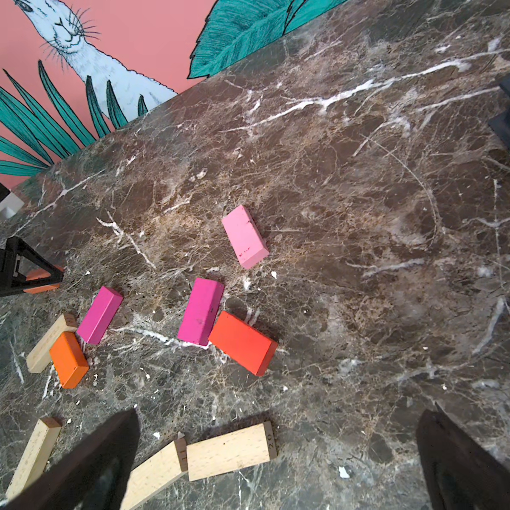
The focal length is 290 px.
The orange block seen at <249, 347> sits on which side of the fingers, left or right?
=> left
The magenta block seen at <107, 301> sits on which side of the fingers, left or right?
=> left
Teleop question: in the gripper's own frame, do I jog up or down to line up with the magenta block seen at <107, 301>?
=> down
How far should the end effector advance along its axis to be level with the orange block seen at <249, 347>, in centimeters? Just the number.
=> 13
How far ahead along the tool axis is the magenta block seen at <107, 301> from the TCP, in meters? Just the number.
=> 0.22
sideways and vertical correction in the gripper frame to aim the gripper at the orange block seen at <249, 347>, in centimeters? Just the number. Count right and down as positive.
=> (-2, 9)
